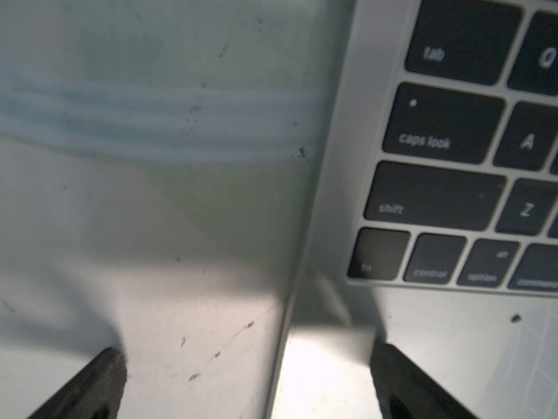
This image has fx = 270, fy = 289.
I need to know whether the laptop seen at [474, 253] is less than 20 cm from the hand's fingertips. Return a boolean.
true
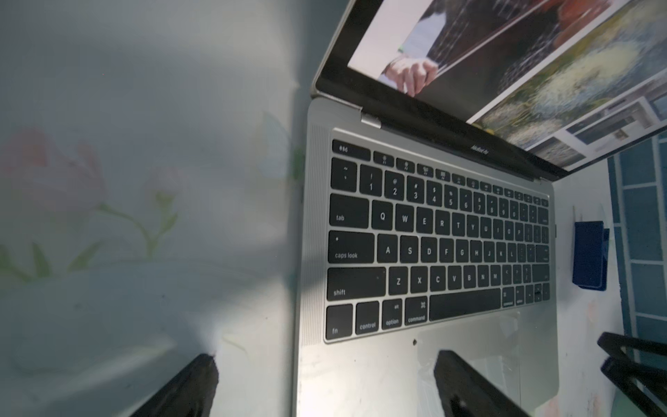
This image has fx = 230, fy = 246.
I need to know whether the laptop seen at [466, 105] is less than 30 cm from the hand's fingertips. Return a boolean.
true
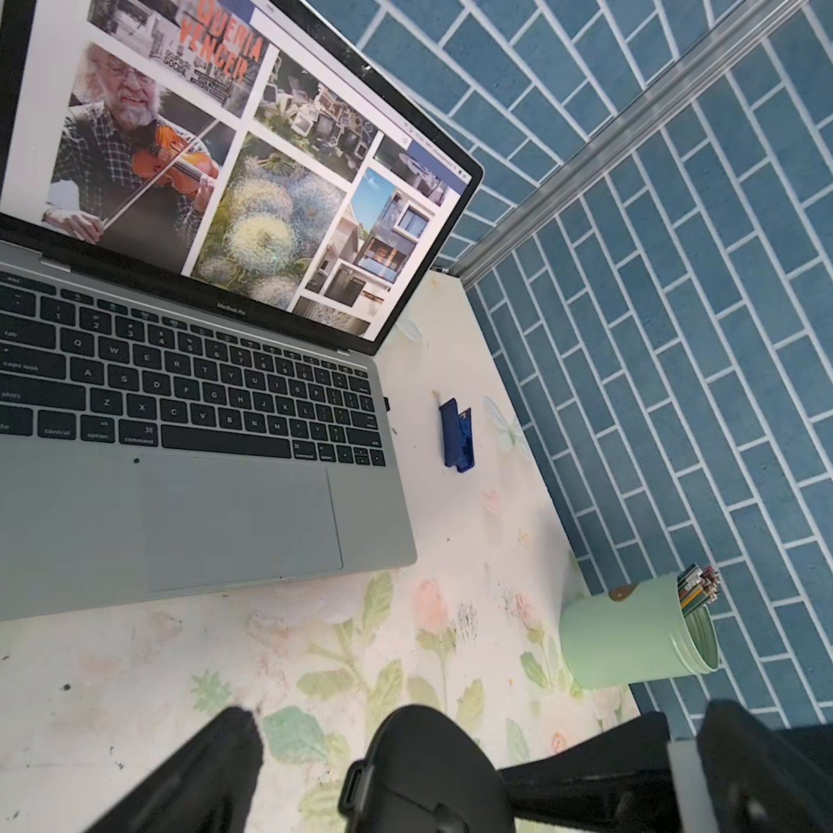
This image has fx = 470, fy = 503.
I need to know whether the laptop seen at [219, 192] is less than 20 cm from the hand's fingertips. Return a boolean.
false
